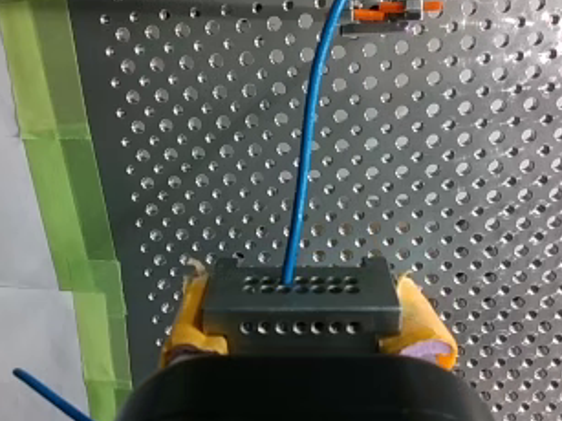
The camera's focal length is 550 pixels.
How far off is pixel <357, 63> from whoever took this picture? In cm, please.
35.5 centimeters
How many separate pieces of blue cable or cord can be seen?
Two pieces.
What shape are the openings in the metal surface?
The openings are round.
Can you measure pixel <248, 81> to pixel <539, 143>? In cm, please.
19.4 centimeters
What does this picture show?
A gripper with a dark, hole-patterned block and orange-yellow material at its sides is seen over a perforated metal surface, with a blue cord running up from the block and green tape along the left.
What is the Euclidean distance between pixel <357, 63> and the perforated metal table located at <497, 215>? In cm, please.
14.0 centimeters
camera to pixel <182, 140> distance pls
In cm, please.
38.4 centimeters
